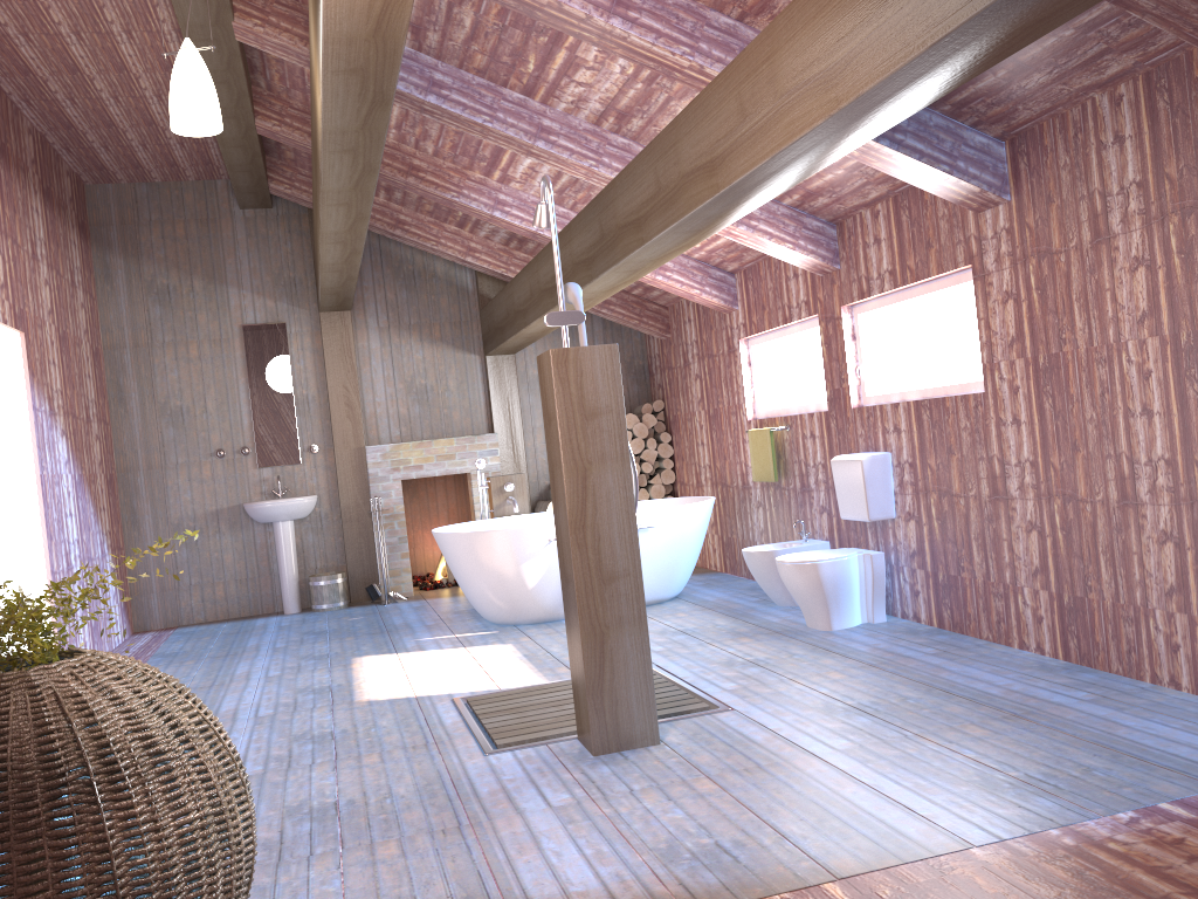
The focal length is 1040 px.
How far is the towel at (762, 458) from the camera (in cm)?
701.1
